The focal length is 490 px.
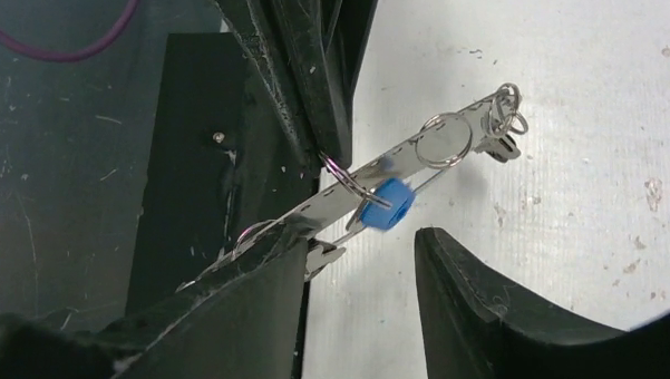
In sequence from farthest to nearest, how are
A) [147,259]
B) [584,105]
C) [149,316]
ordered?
[147,259] → [584,105] → [149,316]

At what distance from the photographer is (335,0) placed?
0.155 metres

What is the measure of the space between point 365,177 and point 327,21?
0.174 feet

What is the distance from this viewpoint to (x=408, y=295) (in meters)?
0.326

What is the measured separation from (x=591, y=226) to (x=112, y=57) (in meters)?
0.394

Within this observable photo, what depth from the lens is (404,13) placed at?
364 millimetres

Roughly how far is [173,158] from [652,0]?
373 mm

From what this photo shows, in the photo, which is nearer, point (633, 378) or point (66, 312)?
point (633, 378)

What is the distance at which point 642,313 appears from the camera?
0.292 m

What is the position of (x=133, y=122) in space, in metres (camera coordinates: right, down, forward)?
(-0.161, -0.054, 0.397)

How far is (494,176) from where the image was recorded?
0.327m

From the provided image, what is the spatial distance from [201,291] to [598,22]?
13.69 inches

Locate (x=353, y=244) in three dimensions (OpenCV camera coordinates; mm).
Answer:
(14, 38, 341)

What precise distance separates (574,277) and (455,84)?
0.155 metres

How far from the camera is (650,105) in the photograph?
313 millimetres

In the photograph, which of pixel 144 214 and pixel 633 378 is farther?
pixel 144 214

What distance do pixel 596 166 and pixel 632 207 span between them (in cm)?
3.5

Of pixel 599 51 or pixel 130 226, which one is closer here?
pixel 599 51

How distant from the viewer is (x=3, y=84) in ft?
1.419

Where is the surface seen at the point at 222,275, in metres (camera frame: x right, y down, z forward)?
(-0.023, 0.018, 0.104)

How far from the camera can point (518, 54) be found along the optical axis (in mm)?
339

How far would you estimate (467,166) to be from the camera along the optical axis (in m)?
0.333

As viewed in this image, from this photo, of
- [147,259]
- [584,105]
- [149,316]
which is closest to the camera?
[149,316]
